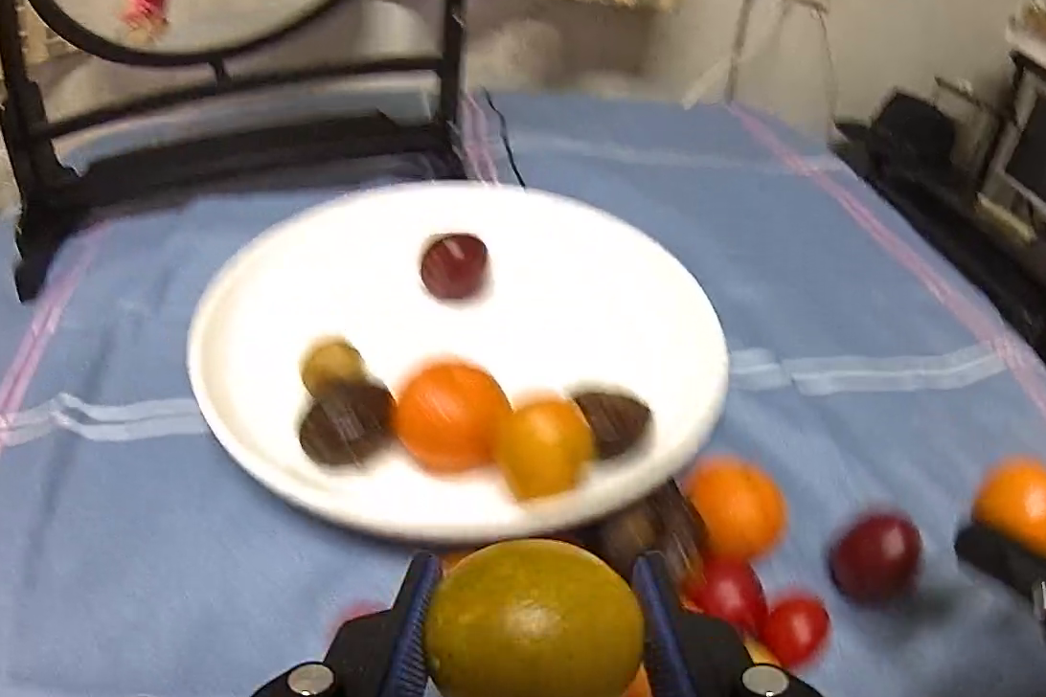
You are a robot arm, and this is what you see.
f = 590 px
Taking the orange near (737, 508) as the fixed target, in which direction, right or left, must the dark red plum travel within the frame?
right
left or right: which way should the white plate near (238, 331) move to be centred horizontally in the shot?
right
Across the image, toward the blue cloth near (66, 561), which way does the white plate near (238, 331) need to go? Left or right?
left
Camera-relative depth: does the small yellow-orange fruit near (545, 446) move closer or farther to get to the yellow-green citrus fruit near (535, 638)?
closer
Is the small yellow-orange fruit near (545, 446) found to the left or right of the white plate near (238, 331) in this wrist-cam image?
right
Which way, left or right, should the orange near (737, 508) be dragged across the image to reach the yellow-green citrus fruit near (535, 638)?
left
